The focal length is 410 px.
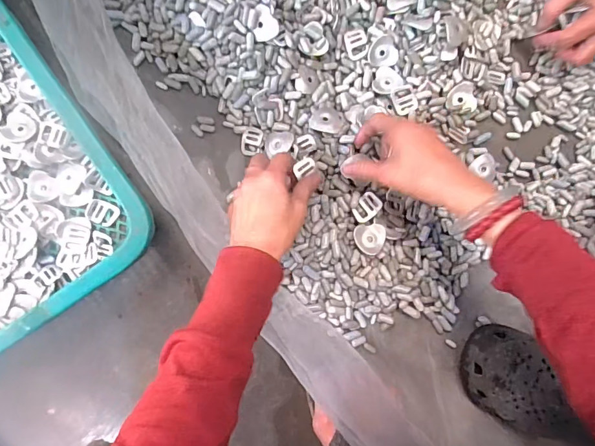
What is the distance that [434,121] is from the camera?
1.617ft

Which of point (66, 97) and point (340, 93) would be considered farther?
point (340, 93)

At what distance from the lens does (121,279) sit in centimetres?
47.1

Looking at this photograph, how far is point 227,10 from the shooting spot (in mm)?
441

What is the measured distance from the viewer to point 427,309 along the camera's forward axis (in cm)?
48.3

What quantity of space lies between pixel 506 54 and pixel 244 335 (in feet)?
1.479

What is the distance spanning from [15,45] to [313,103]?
288 millimetres

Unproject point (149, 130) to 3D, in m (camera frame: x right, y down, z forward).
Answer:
(-0.144, -0.089, 0.398)

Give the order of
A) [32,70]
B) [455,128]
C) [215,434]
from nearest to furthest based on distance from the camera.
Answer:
1. [215,434]
2. [32,70]
3. [455,128]

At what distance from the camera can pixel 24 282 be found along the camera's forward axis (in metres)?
0.447

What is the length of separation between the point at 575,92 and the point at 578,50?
0.185 ft

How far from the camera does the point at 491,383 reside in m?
0.437

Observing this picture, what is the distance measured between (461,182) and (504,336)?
20.2cm

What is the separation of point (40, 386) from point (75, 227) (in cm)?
18.6

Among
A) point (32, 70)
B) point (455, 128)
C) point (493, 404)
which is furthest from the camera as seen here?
point (455, 128)

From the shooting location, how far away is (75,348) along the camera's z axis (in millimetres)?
465

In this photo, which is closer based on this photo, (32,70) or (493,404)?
(32,70)

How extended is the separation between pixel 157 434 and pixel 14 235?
0.303 meters

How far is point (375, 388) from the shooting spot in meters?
0.435

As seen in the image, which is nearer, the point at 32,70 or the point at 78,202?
the point at 32,70

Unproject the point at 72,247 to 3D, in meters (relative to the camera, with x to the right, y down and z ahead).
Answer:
(-0.250, 0.028, 0.457)

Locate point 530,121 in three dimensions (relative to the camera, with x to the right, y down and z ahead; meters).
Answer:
(0.284, -0.124, 0.503)

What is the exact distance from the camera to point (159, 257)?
47.4 cm
